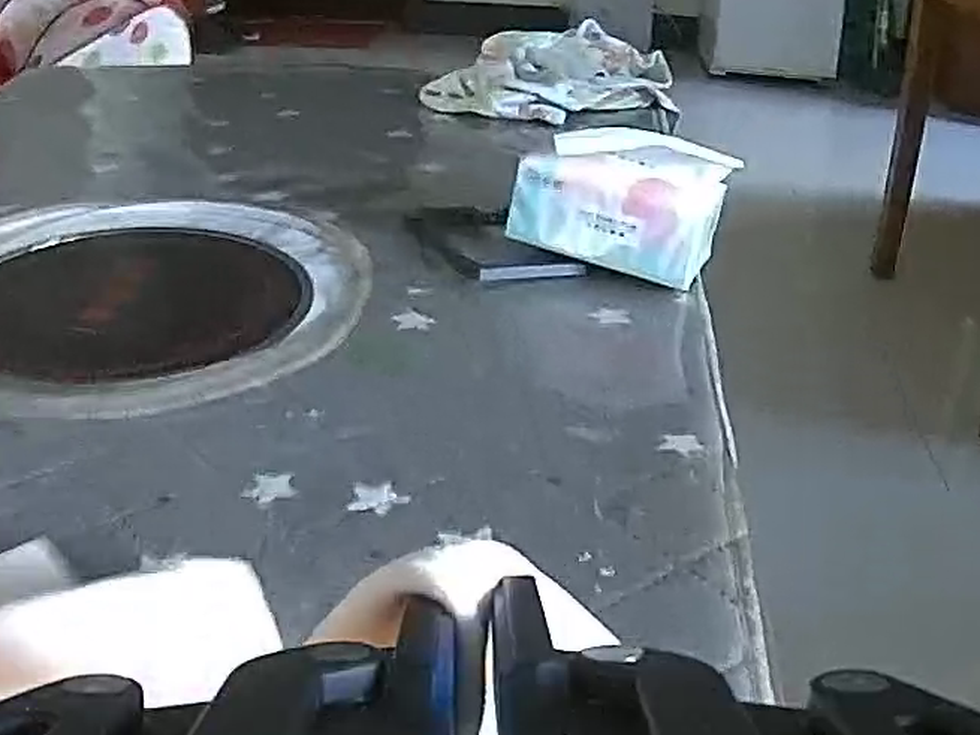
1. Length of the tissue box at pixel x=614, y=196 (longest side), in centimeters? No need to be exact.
12 centimeters.
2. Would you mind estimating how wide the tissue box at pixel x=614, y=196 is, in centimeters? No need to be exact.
9 centimeters.
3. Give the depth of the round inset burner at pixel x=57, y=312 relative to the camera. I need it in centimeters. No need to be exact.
63 centimeters.
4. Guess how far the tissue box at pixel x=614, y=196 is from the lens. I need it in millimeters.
654 millimeters.
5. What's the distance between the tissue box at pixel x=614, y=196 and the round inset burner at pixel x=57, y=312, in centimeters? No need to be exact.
34 centimeters.
